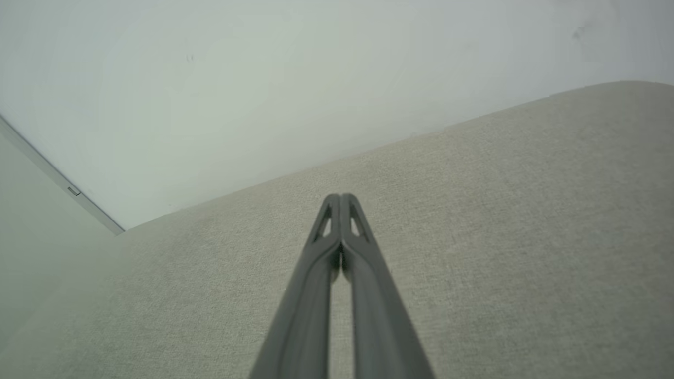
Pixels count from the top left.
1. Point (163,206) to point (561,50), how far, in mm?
It's about 1098 mm.
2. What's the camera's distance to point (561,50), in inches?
Maybe 19.1 in.
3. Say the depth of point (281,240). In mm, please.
Somewhere near 327 mm.
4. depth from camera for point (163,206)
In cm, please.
86.0 cm, roughly.
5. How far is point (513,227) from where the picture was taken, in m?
The depth is 0.221 m.
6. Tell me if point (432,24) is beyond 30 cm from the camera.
yes
